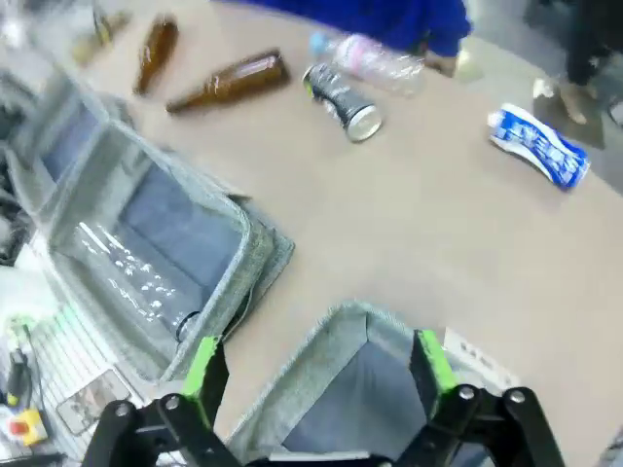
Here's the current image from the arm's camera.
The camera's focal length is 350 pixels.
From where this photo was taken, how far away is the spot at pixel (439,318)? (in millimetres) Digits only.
359
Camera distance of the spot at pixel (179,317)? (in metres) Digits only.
0.415
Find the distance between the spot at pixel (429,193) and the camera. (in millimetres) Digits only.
395
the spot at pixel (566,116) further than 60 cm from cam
Yes.
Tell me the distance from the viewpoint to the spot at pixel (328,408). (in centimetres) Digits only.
35.4
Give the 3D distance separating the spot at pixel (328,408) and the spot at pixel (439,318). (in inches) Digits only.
6.1
